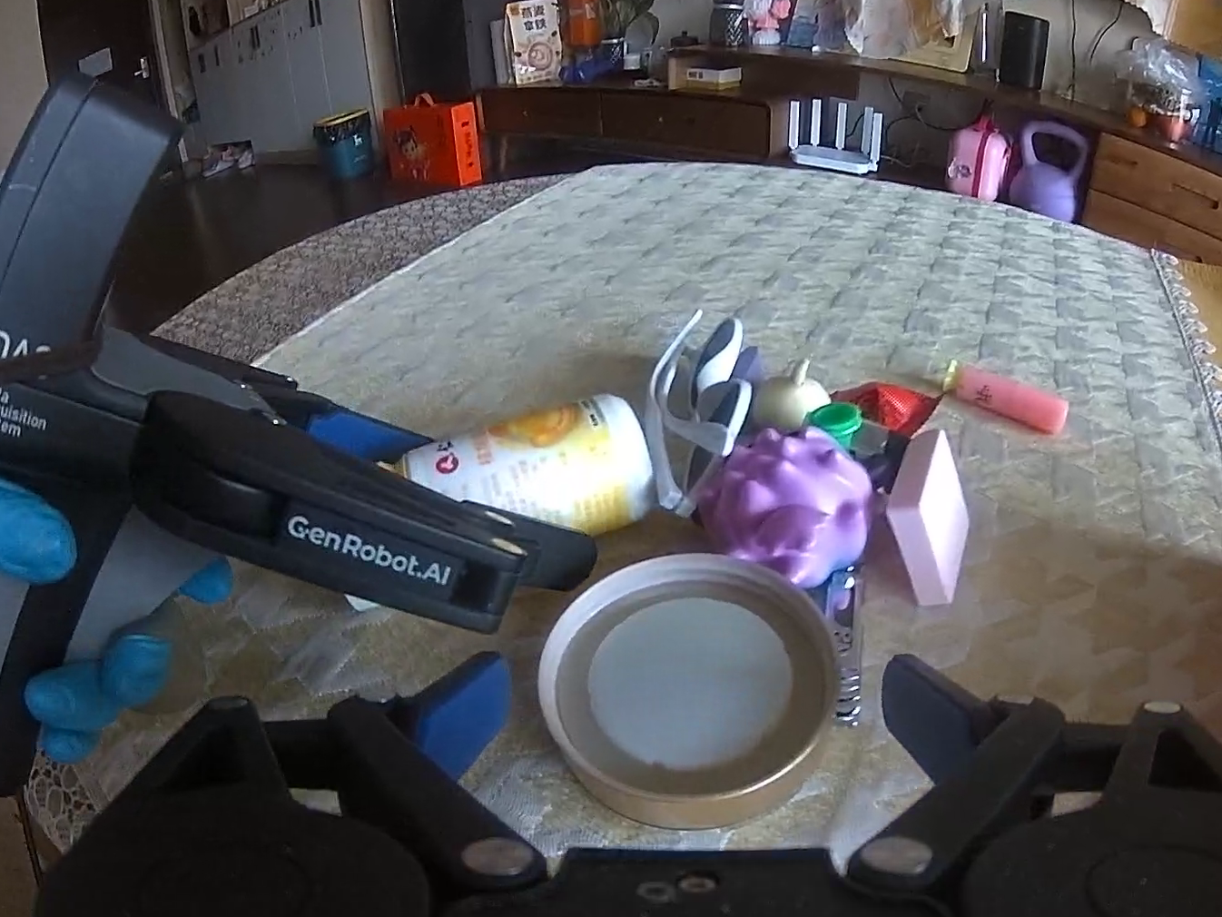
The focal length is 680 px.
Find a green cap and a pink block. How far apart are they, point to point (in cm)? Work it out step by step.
Green cap: at (842, 419), depth ≈ 21.3 cm
Pink block: at (928, 513), depth ≈ 19.6 cm
Gap across the image ≈ 3.8 cm
Depth gap = 21.3 - 19.6 = 1.7 cm
Total distance = sqrt(gap across the image^2 + depth gap^2) = sqrt(3.8^2 + 1.7^2) = 4.2 cm
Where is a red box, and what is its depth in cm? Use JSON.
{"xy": [433, 144], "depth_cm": 207.7}
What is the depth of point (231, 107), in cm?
290.2
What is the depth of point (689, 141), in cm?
175.7
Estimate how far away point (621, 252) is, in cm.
42.3
